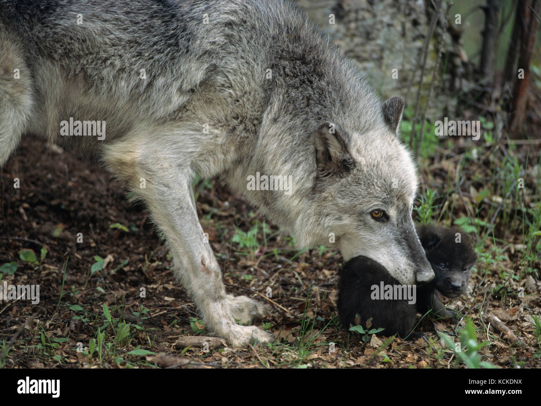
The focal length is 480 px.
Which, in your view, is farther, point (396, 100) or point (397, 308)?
point (396, 100)

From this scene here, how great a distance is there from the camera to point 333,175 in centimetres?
425

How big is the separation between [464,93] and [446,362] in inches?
212

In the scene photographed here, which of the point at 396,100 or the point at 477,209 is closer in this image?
the point at 396,100

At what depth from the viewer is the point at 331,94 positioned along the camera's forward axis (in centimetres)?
441

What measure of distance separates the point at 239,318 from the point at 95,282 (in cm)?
172

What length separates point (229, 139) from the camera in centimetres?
425

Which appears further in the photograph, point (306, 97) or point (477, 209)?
point (477, 209)

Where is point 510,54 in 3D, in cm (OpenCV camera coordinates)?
(364, -225, 732)

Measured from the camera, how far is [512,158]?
6757 millimetres

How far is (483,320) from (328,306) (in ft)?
4.61

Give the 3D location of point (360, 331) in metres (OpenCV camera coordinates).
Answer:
(0.72, 1.03, 3.85)

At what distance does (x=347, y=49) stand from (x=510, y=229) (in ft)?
11.8

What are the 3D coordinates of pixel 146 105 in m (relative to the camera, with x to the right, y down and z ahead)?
(-1.10, -0.87, 4.30)

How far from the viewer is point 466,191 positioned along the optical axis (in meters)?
6.57

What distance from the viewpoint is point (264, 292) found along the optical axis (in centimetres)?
523

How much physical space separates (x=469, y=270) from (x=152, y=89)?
3.29 m

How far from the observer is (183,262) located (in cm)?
424

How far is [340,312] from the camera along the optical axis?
417 centimetres

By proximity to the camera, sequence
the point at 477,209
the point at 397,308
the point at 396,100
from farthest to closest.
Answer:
the point at 477,209 > the point at 396,100 > the point at 397,308

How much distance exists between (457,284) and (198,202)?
3.74 meters

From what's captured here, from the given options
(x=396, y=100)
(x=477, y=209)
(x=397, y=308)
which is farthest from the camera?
(x=477, y=209)
